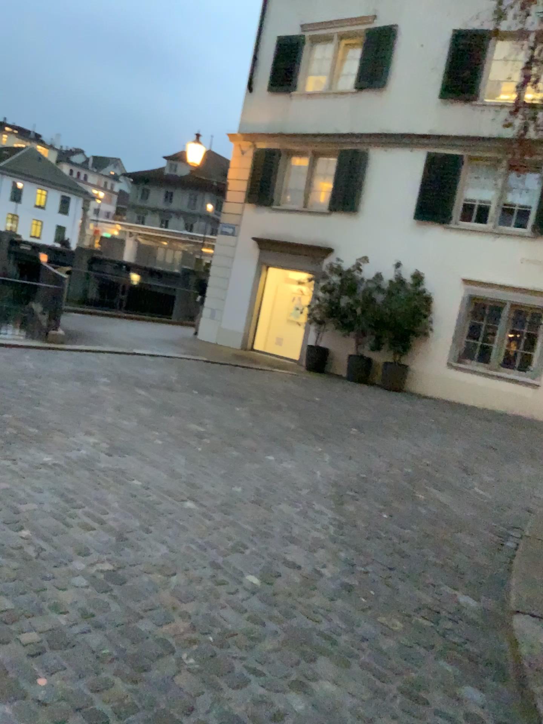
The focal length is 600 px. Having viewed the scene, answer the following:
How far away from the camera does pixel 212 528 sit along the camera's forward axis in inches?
136

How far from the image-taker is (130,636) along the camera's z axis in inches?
88.2

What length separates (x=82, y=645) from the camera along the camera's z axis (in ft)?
7.01

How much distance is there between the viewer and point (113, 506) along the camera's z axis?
3.52 metres

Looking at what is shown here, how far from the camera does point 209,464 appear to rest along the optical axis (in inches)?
190

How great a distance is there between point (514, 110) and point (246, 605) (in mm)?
2876

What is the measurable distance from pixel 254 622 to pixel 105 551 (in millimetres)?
855

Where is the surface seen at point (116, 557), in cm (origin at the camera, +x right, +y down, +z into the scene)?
(-73, 96, 287)

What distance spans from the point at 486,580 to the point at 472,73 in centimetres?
282

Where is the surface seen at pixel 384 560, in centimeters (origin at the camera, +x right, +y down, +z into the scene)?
(66, 118, 347)

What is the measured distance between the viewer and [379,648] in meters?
2.46

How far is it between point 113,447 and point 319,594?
2496 mm

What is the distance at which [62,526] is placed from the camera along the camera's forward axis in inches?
123

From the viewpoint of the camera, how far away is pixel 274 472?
492cm

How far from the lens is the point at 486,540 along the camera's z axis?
4.29 meters

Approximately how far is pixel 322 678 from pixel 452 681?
1.75ft

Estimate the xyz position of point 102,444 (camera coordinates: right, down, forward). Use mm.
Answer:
(-1358, 724, 4867)
